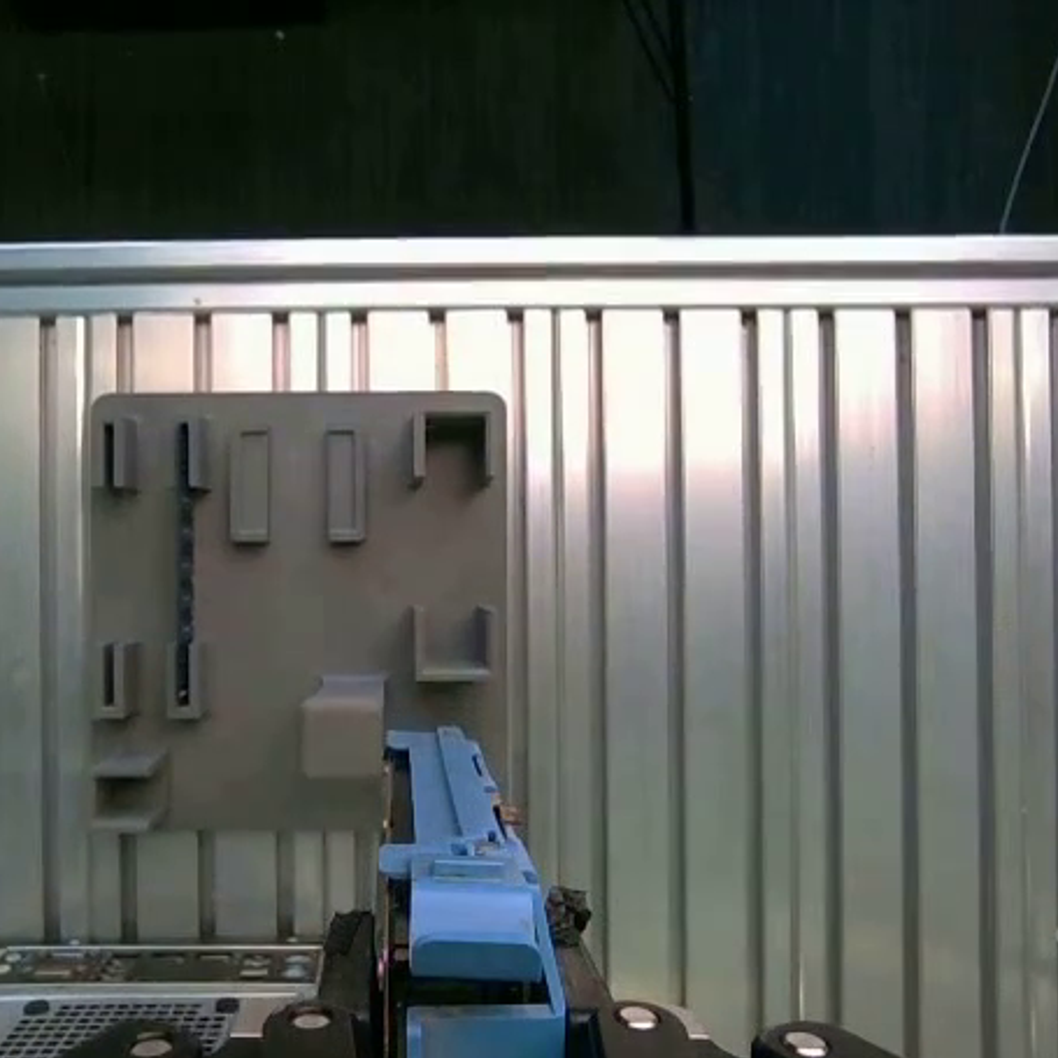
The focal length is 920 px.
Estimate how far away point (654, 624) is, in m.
0.464
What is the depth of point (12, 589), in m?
0.463
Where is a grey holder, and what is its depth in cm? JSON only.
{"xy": [296, 552], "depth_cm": 45.3}
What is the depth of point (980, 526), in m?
0.465
